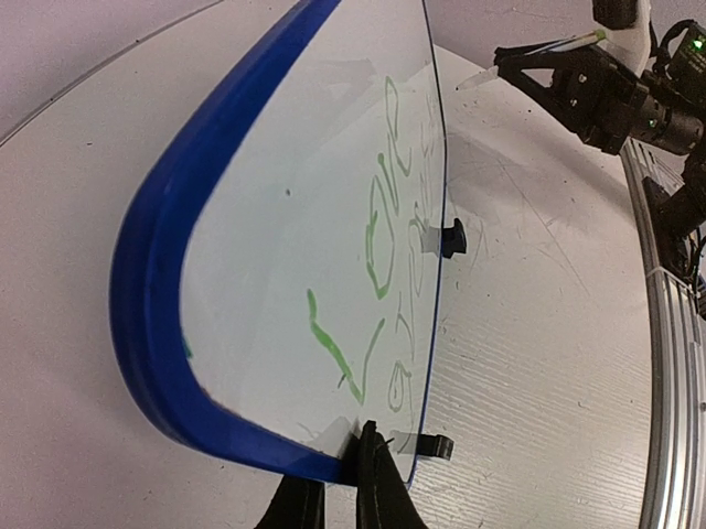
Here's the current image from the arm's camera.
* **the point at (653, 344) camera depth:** 0.313 m.
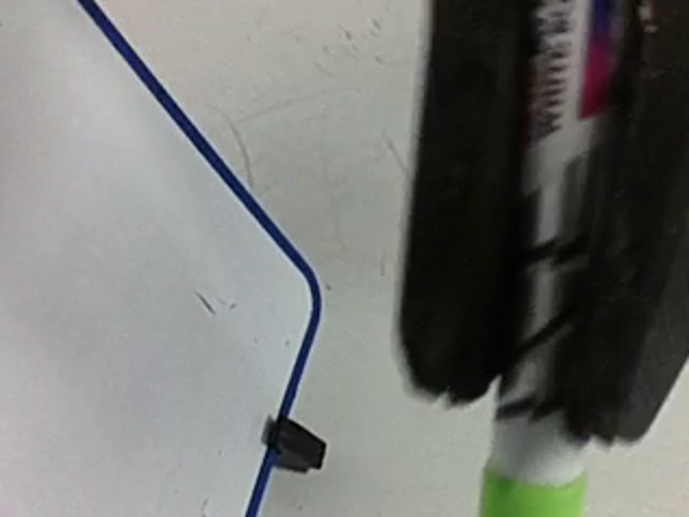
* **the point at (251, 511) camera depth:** 0.292 m.
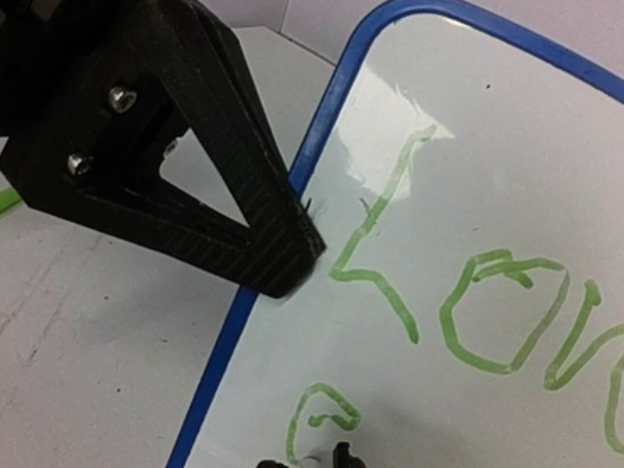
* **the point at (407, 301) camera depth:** 0.124 m.
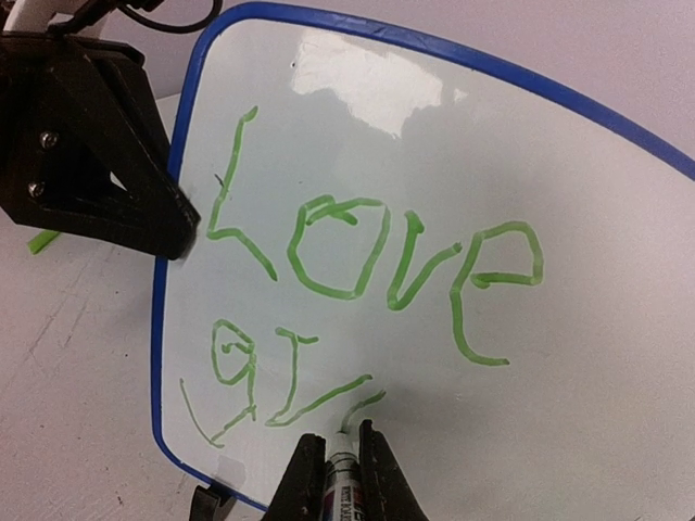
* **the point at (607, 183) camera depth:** 0.092 m.
